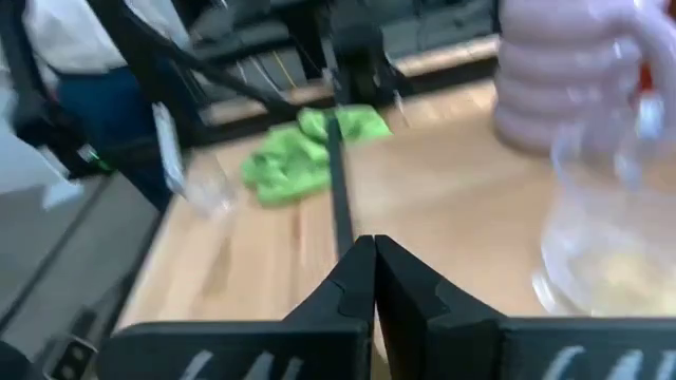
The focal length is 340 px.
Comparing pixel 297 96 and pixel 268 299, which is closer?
pixel 268 299

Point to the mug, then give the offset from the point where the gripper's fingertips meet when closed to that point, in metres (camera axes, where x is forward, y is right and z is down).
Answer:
(571, 78), offset (0.104, 0.132, -0.088)

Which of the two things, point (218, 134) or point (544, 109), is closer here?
point (544, 109)

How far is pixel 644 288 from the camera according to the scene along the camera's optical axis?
168 millimetres

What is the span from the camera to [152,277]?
46.1cm

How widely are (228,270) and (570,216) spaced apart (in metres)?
0.379

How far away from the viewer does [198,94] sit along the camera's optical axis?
2.225ft

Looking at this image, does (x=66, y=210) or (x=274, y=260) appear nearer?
(x=274, y=260)

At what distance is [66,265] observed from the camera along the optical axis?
2.061 metres

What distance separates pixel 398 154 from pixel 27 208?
3493 millimetres

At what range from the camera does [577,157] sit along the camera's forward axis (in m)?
0.242

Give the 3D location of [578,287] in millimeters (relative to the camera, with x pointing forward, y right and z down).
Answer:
(176, 121, 51)

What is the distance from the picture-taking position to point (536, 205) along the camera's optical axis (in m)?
0.221

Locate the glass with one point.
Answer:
(606, 238)

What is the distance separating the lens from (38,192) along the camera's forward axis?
2.829 m

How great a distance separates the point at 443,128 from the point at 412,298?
26.3cm

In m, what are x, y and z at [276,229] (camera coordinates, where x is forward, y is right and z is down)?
(0.474, -0.094, 0.055)

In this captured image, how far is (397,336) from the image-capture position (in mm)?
77

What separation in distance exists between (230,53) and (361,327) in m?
1.112
